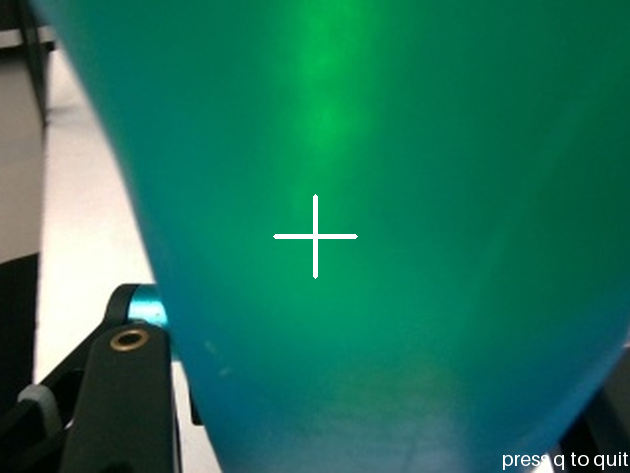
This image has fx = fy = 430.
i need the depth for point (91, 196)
29.0 centimeters
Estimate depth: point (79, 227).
27.1 centimeters
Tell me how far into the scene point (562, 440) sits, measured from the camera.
7.4 centimeters
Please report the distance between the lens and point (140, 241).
26.4 centimeters
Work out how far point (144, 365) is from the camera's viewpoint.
6.9 centimeters
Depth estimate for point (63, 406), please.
7.5 centimeters
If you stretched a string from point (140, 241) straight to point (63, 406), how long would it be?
20.2 centimeters
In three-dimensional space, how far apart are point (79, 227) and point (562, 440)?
28.1 centimeters
